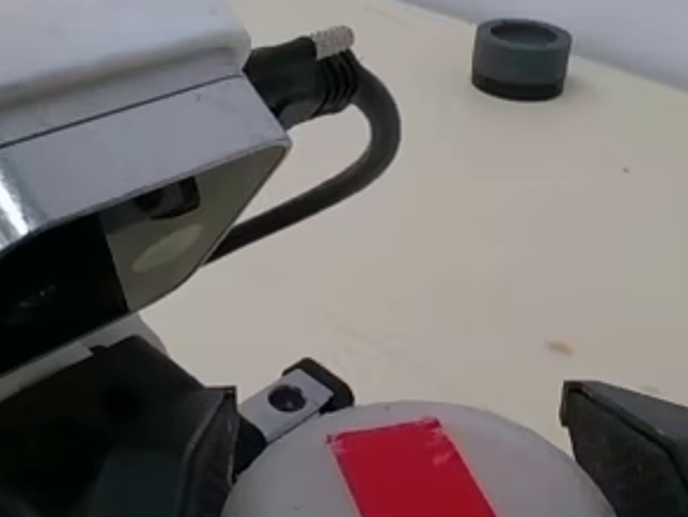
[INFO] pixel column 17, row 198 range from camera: 82 mm
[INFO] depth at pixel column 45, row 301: 98 mm
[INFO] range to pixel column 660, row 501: 77 mm
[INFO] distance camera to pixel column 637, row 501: 82 mm
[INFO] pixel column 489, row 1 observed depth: 760 mm
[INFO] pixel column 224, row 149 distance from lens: 94 mm
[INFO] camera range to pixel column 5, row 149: 83 mm
